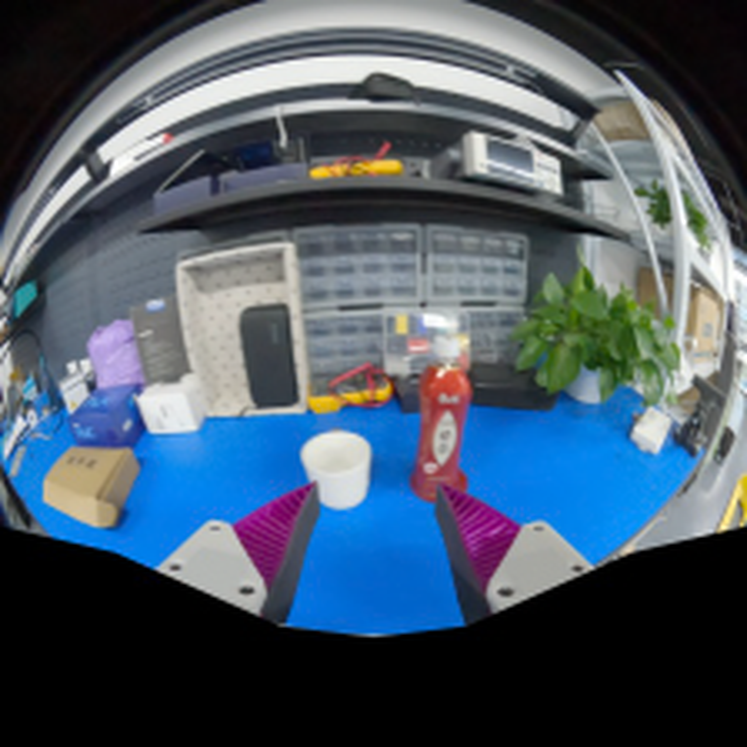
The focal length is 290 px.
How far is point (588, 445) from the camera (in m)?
0.443
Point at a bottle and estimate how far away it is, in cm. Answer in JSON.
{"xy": [445, 388], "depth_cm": 31.4}
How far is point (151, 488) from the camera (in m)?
0.364
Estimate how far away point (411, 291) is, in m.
0.638
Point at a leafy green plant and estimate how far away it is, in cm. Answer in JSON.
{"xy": [575, 325], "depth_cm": 50.0}
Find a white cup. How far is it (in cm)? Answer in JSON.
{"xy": [338, 461], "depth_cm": 41.0}
